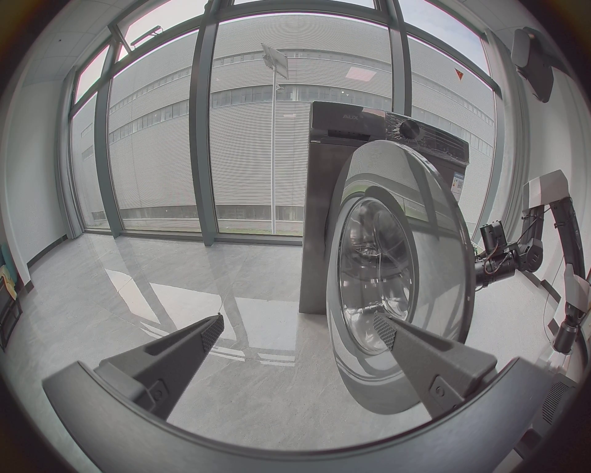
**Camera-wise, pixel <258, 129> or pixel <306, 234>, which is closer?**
Pixel <306, 234>

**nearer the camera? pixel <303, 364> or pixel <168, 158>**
Pixel <303, 364>

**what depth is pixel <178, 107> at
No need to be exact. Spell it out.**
Eighty-eight centimetres

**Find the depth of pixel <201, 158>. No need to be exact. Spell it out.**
One hundred two centimetres

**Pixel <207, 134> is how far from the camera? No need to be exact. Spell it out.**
One hundred two centimetres

